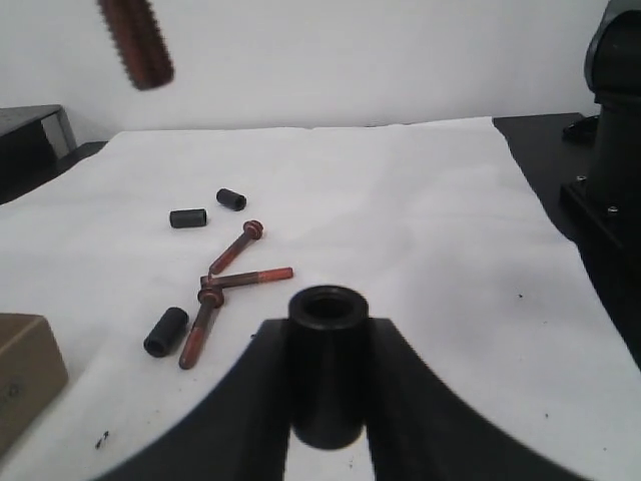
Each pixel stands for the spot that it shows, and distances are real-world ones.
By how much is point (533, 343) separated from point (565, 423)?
0.063m

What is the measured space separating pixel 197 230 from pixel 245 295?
0.444ft

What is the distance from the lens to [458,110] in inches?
30.85

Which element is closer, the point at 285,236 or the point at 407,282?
the point at 407,282

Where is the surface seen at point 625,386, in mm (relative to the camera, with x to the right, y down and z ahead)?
(173, 95, 283)

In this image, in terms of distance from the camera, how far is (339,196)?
0.547 m

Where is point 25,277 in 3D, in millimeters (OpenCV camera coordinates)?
(-267, 52, 450)

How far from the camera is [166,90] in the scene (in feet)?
2.687

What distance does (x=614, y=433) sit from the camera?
25.7cm

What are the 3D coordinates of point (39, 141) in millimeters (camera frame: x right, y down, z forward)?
(-443, -122, 785)

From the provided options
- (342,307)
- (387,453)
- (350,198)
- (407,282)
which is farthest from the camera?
(350,198)

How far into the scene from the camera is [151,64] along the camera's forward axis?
0.311ft

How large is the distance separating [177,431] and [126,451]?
239 mm

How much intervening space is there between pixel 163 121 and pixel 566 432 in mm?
760

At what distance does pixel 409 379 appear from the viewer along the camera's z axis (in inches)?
3.39

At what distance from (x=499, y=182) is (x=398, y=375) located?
19.46 inches

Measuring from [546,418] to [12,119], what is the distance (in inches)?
32.59

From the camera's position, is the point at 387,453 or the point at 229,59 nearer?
the point at 387,453

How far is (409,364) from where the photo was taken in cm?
9.1

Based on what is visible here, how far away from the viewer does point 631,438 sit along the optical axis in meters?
0.253

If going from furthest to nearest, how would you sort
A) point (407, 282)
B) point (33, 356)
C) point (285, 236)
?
1. point (285, 236)
2. point (407, 282)
3. point (33, 356)

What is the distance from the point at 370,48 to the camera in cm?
75.4
